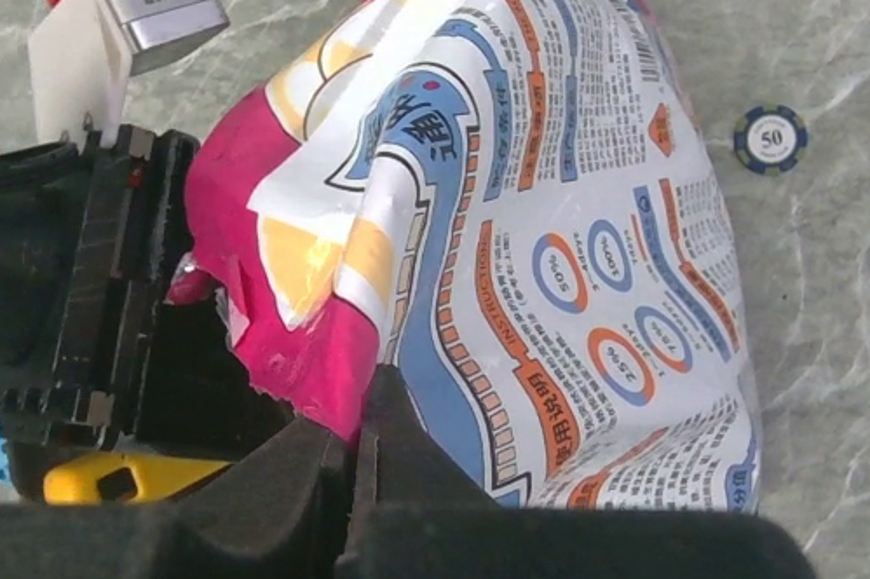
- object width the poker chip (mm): 41
